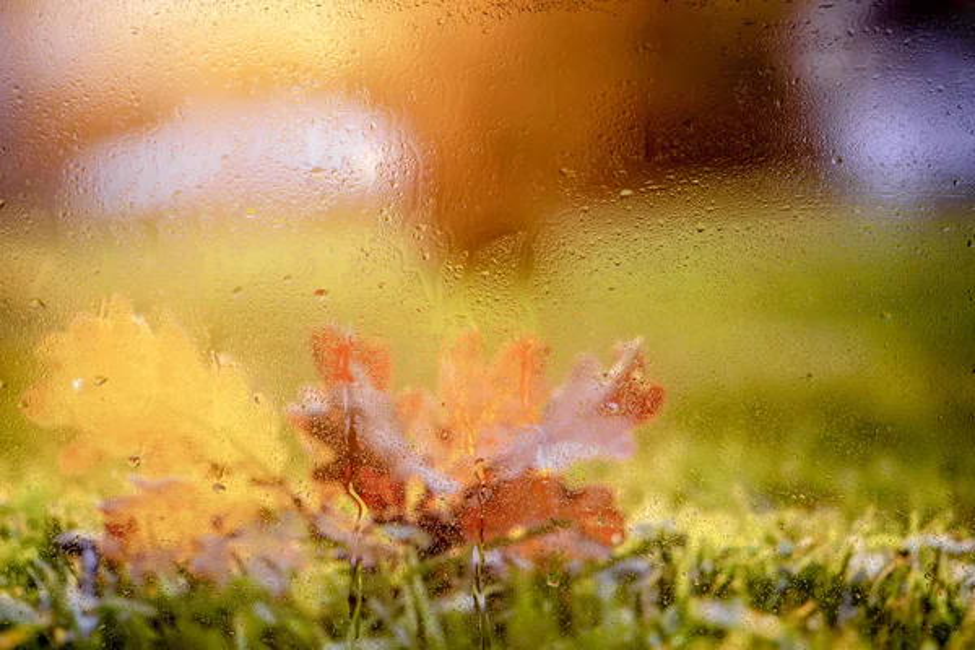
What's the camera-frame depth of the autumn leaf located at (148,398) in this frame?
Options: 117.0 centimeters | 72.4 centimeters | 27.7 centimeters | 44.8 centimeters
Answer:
27.7 centimeters
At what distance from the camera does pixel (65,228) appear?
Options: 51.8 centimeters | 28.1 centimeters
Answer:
28.1 centimeters
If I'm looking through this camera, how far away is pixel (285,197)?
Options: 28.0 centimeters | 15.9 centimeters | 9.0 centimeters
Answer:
28.0 centimeters
